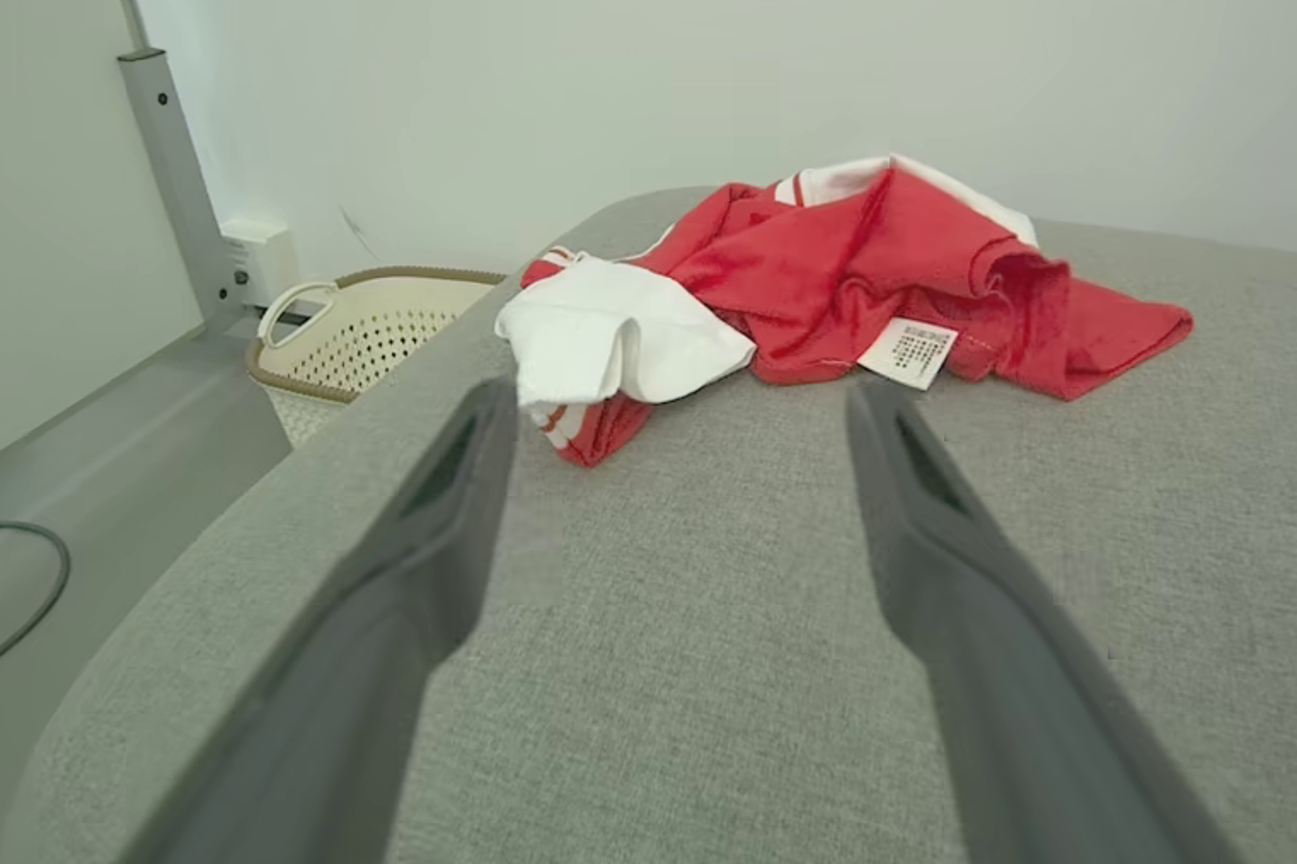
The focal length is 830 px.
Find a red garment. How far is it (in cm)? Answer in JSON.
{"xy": [803, 271], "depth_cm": 33.5}
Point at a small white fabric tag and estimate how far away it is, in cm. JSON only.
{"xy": [910, 348], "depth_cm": 31.3}
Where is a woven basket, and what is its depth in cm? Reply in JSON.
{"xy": [357, 348], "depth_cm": 88.9}
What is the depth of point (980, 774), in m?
0.066
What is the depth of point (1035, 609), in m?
0.070
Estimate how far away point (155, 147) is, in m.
0.822
